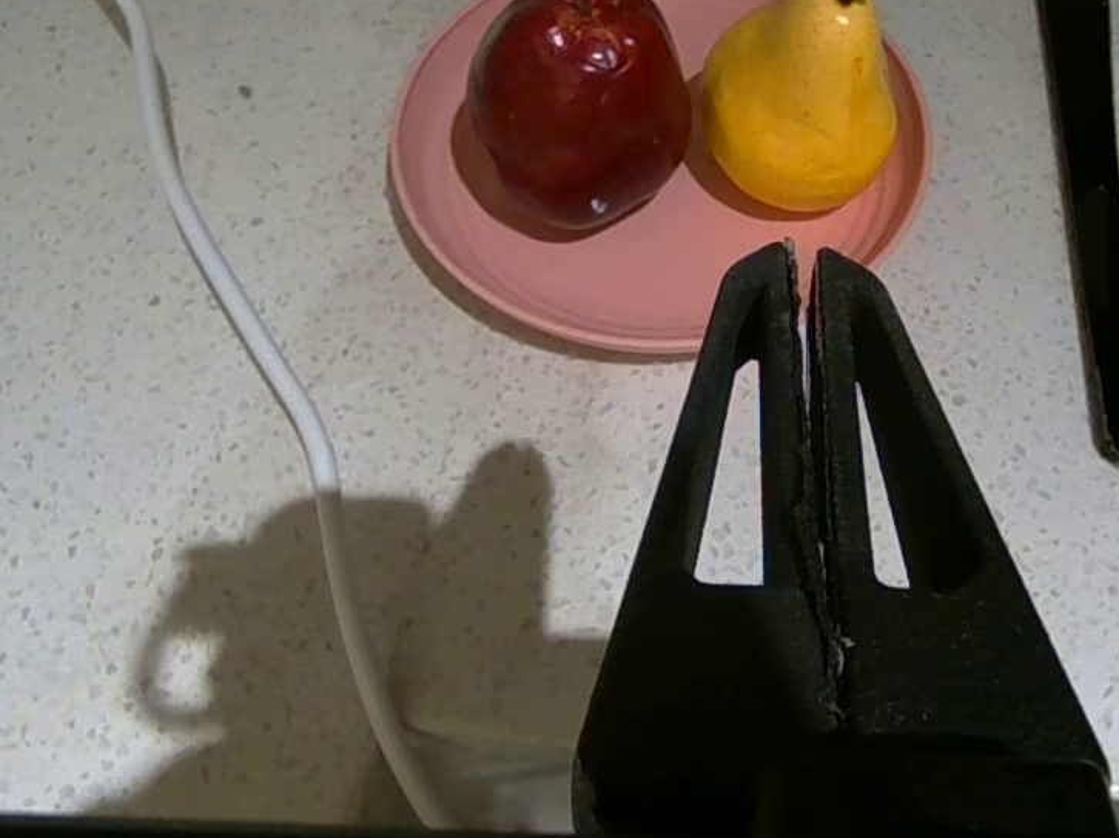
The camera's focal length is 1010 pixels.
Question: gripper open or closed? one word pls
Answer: Closed

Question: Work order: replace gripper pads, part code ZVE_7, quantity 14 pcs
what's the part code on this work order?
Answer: The part code is ZVE_7.

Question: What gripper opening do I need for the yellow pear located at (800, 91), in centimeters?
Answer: ~6.5 cm

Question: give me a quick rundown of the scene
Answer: A pink plate holding a dark red apple and a yellow pear sits on a pale speckled surface. A white cable runs down the left side, and a black gripper reaches in from the bottom right. A shadow falls across the lower left, and there's a black object at the right edge.

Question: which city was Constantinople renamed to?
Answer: Constantinople is now called Istanbul.

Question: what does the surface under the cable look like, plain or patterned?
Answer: It's a pale surface covered in small darker speckles.

